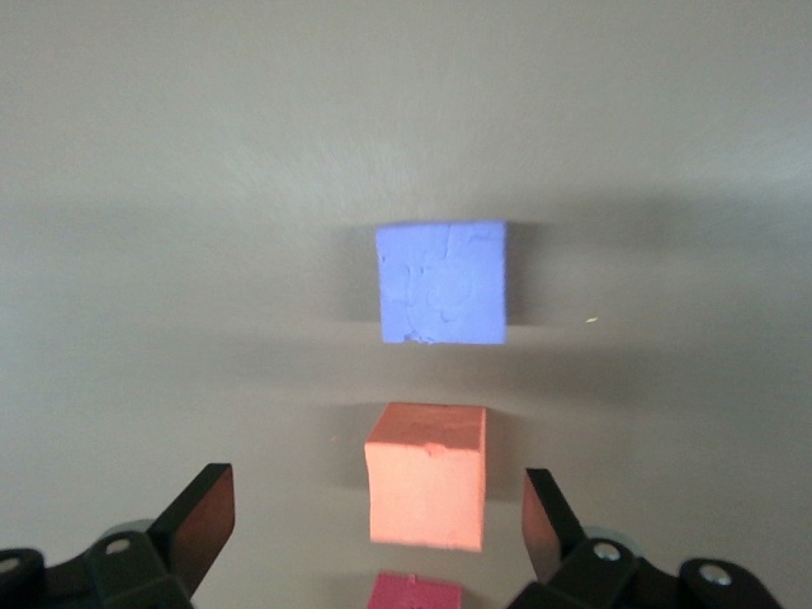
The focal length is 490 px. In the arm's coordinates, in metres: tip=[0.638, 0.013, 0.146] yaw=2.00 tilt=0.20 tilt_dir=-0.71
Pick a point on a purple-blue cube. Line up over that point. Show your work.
Purple-blue cube: at (440, 269)
Where the gripper would land: (435, 368)
Gap right in the image ≈ 0.012 m
Gap up in the image ≈ 0.068 m
Image right, in the arm's axes = (cos(yaw), sin(yaw)) = (cos(2.00), sin(2.00)) = (-0.416, 0.909)
Image up, in the arm's axes = (-sin(yaw), cos(yaw)) = (-0.909, -0.416)
Move = gap right × image right + gap up × image up = 0.012 × (-0.416, 0.909) + 0.068 × (-0.909, -0.416) = (-0.067, -0.017) m
Goal = tip + move = (0.638, 0.013) + (-0.067, -0.017) = (0.571, -0.004) m
Distance to move = √((-0.067)² + (-0.017)²) = 0.069 m
Already lined up (within 0.02 m)? 0.069 ≥ 0.02, so no
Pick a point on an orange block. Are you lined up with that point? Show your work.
Orange block: at (424, 449)
Where the gripper would land: (435, 368)
Gap right in the image ≈ 0.001 m
Gap up in the image ≈ -0.028 m
Image right, in the arm's axes = (cos(yaw), sin(yaw)) = (cos(2.00), sin(2.00)) = (-0.416, 0.909)
Image up, in the arm's axes = (-sin(yaw), cos(yaw)) = (-0.909, -0.416)
Move = gap right × image right + gap up × image up = 0.001 × (-0.416, 0.909) + (-0.028) × (-0.909, -0.416) = (0.025, 0.013) m
Goal = tip + move = (0.638, 0.013) + (0.025, 0.013) = (0.663, 0.026) m
Distance to move = √(0.025² + 0.013²) = 0.028 m
Lined up (within 0.02 m)? 0.028 ≥ 0.02, so no
